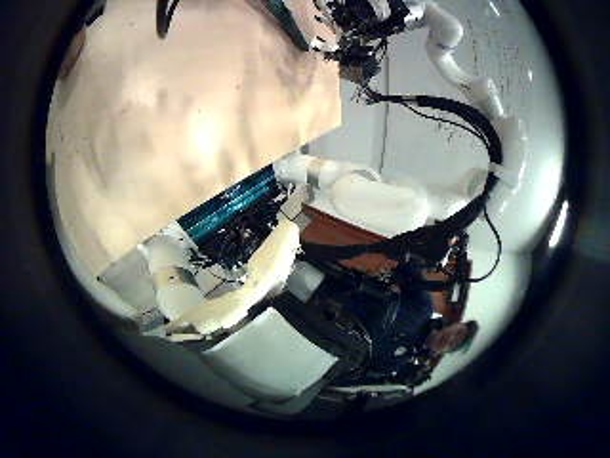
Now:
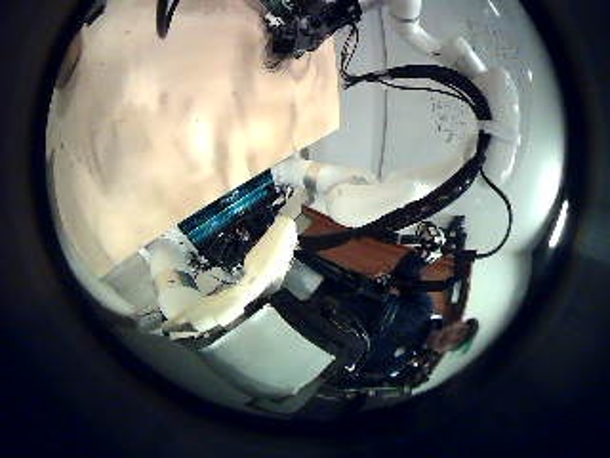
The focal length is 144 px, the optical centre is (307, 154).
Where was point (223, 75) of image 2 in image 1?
[226, 70]
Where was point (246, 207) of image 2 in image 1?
[247, 203]
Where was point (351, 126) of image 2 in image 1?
[352, 125]
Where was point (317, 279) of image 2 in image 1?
[318, 277]
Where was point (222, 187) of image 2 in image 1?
[222, 184]
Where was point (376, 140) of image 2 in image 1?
[377, 138]
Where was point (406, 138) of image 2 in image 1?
[408, 136]
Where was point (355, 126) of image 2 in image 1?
[356, 125]
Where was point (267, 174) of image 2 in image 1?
[269, 170]
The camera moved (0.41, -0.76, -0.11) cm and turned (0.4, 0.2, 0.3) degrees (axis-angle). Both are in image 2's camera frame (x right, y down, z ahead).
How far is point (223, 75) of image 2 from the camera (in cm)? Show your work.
In image 1: (226, 70)
Lens distortion: too large to triangulate
Depth ~ 25.9 cm
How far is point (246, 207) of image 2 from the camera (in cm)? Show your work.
In image 1: (247, 203)
Lens distortion: small
Corrected for the turn = (247, 203) rotated by (-0.4, -0.2, -0.3) degrees = (247, 205)
Shift in y = 205 - 207 = -2 px, too small to triangulate
Depth ~ 42.6 cm
